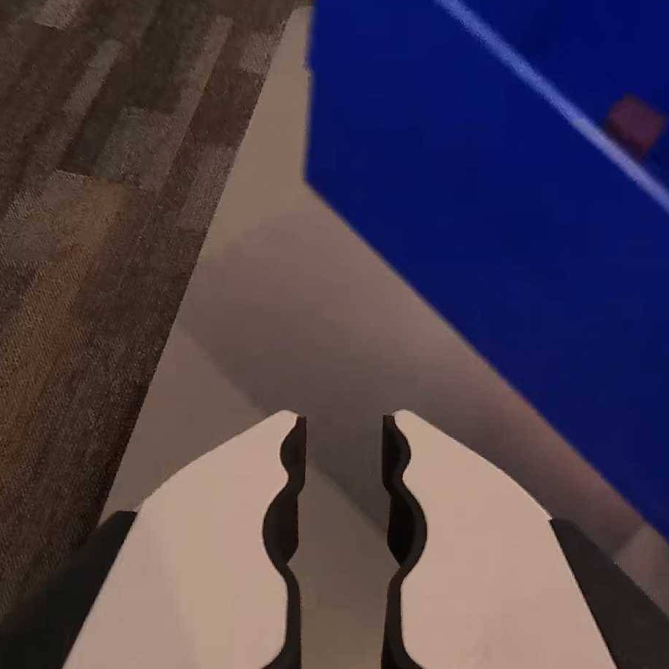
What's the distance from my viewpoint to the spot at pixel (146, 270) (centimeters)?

That's 135.9 cm.

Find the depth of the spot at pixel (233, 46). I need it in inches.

Somewhere near 72.7 in.

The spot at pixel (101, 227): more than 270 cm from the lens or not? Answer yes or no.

no

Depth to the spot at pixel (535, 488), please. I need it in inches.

Estimated at 14.6 in.

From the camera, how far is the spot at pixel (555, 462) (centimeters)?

38.4 cm from the camera.

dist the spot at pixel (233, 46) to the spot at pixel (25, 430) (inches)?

Straight line: 49.0 in.

